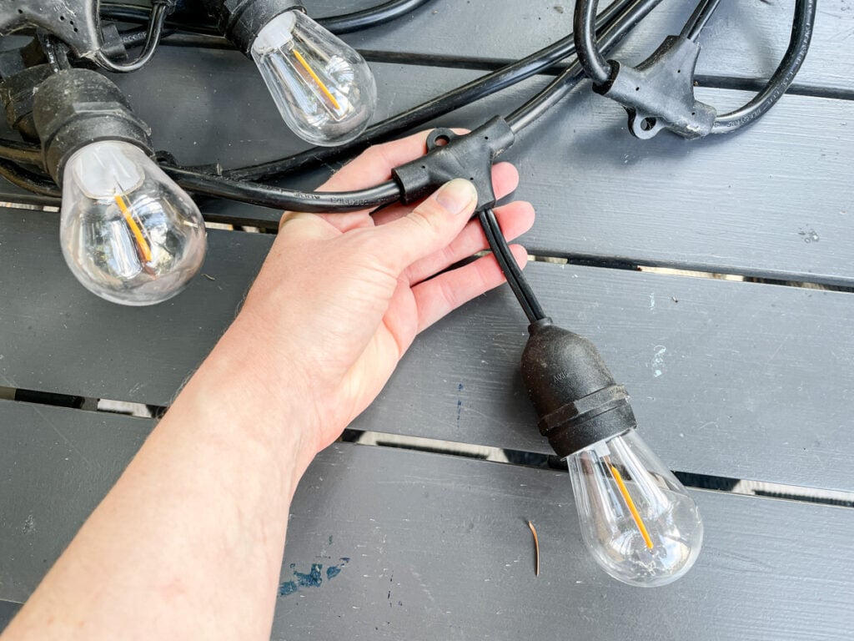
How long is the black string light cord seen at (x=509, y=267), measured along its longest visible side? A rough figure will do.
6 cm, roughly.
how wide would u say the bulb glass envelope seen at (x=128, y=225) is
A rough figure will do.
It's about 6 cm across.
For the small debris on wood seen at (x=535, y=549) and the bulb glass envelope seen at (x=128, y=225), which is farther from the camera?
The farther one is the small debris on wood.
